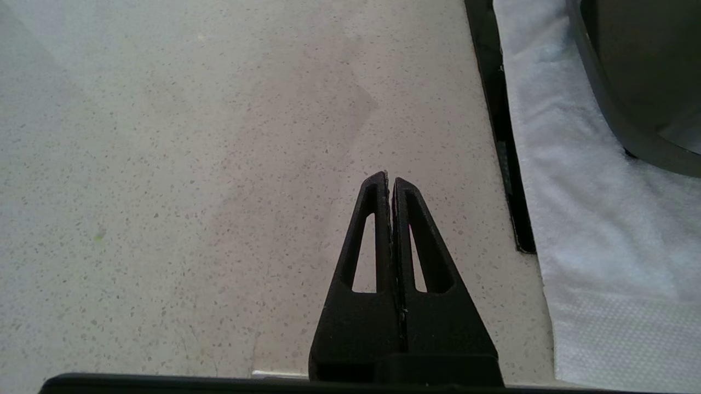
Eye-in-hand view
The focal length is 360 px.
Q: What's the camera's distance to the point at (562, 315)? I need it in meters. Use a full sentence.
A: The z-distance from the camera to the point at (562, 315) is 0.283 m.
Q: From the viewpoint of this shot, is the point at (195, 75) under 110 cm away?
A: yes
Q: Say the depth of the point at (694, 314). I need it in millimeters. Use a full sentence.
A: Measured from the camera, the point at (694, 314) is 273 mm away.
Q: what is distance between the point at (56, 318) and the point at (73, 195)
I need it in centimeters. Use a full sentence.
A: The vector from the point at (56, 318) to the point at (73, 195) has a length of 12.7 cm.
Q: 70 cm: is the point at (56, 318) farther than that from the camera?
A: no
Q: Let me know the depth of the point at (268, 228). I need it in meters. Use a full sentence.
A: From the lens, the point at (268, 228) is about 0.331 m away.
